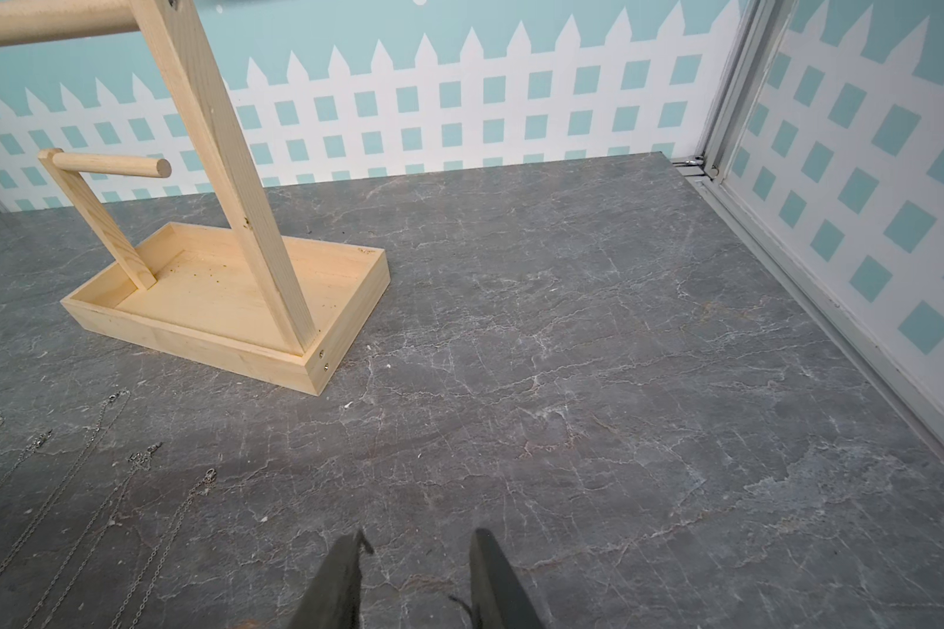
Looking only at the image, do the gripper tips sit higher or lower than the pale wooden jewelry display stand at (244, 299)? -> lower
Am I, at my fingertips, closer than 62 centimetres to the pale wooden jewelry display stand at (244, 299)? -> yes
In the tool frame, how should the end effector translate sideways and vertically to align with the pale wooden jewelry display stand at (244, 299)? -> left 18.9 centimetres, down 6.7 centimetres
